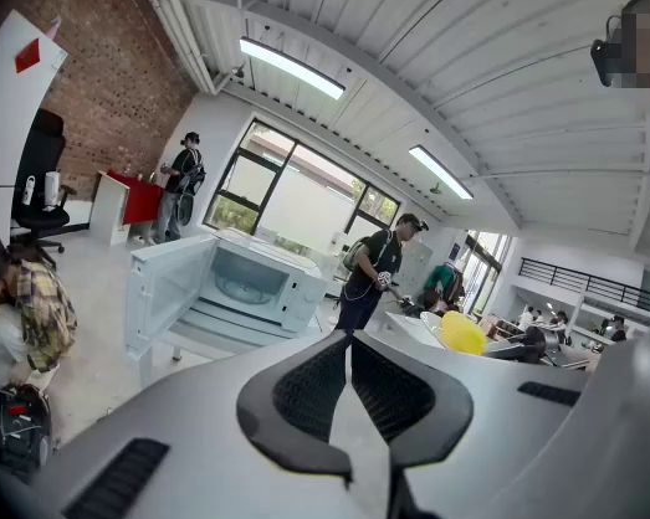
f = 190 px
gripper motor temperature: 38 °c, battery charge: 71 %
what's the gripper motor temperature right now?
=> the gripper motor is at 38 °c.
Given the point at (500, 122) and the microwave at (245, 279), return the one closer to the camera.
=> the microwave at (245, 279)
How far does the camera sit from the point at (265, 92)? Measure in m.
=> roughly 2.50 m
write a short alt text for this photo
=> a gripper's view of a busy indoor workspace with an open microwave and people around it.
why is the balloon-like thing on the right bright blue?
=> it's actually yellow, not blue.
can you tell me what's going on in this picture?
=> it's a wide view over a gripper's dark jaws of a bright workshop-like room with an open white microwave, several people and a brick wall on the left.
